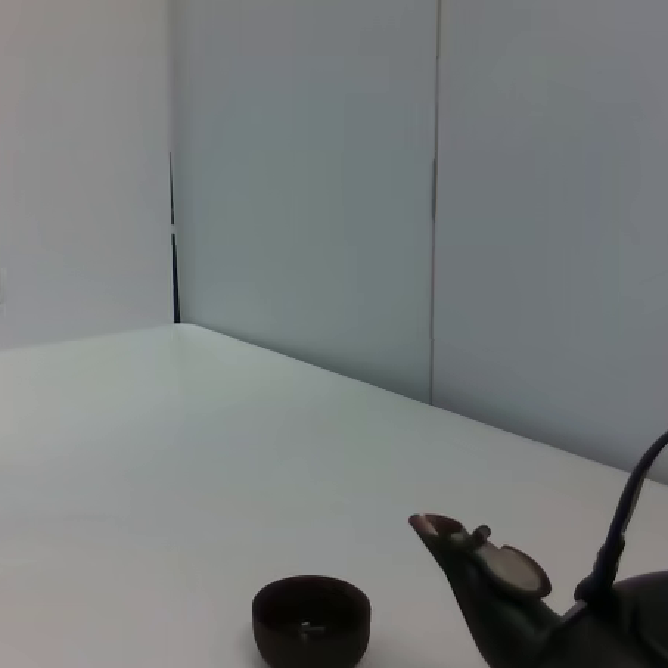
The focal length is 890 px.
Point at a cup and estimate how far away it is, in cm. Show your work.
Pixel: (311, 618)
Opposite edges: (252, 622), (369, 622)
Apparent size = 369 - 252 = 117 px
Physical size ≈ 4.9 cm
Depth = focal length * physical size / apparent size = 890 * 4.9 / 117 = 37.3 cm
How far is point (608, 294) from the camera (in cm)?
59.7
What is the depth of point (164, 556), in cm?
48.1
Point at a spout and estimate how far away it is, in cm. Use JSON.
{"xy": [478, 569], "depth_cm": 25.8}
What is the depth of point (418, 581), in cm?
45.6
